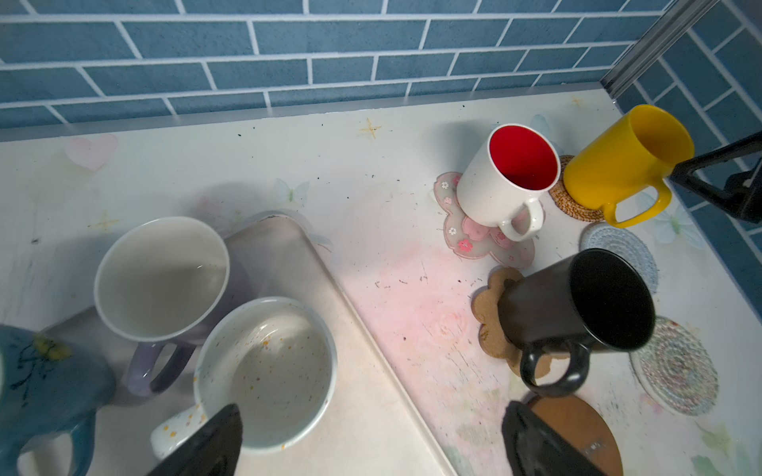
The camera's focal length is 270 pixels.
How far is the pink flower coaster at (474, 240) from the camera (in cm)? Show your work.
True span ≈ 13.9 cm
Edges: (433, 191), (516, 268)
Span in pixels = √((516 - 433)² + (268 - 191)²) = 113 px
Depth = focal length · true span / span in pixels = 270 · 13.9 / 113 = 33.2 cm
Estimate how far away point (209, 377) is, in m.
0.179
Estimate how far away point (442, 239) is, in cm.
33.4
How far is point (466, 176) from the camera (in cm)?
32.1
